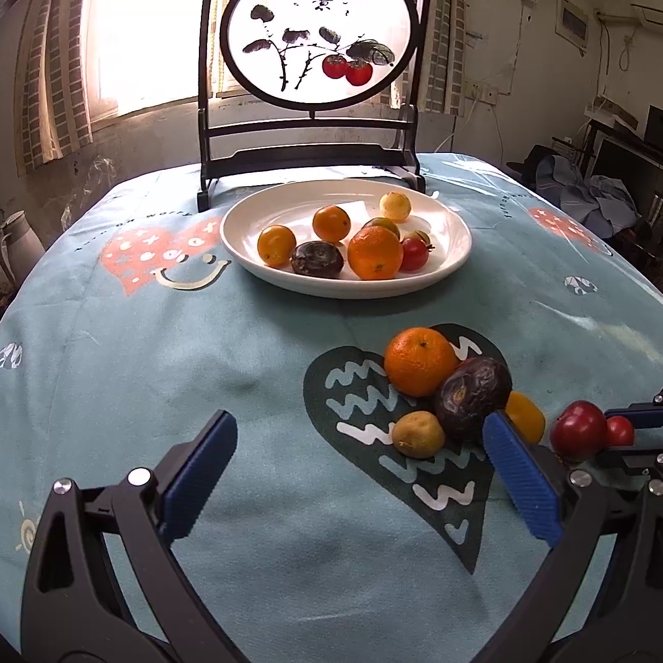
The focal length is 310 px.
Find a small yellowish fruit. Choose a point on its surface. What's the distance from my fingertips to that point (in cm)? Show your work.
Where the fingertips would meet: at (358, 405), depth: about 13.1 cm
Small yellowish fruit: at (418, 434), depth: about 15.2 cm
Forward = object depth - fingertip depth = 15.2 - 13.1 = 2.1 cm
Right of the fingertips: about 3.0 cm
Down from the fingertips: about 2.2 cm
Total distance = sqrt(forward^2 + right^2 + down^2) = sqrt(2.1^2 + 3.0^2 + 2.2^2) = 4.3 cm
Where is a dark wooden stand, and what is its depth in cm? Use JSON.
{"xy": [308, 148], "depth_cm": 44.7}
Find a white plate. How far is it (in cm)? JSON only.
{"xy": [339, 291], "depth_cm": 22.0}
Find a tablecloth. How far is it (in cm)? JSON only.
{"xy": [155, 357], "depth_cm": 18.7}
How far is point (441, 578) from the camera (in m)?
0.110
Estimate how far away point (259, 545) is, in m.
0.117
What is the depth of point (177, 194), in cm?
41.6
